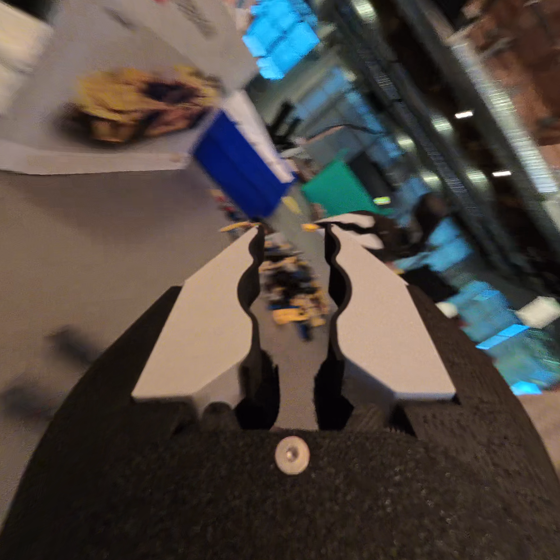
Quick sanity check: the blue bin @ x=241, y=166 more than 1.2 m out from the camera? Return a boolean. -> false
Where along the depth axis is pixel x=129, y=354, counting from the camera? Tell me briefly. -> Depth: 0.076 m.
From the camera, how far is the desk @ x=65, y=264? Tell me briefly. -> Estimated at 0.204 m.
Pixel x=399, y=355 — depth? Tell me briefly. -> It's 0.072 m away.
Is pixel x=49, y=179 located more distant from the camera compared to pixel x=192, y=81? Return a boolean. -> false
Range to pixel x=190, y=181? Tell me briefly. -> Pixel x=190, y=181 sits about 0.443 m away.
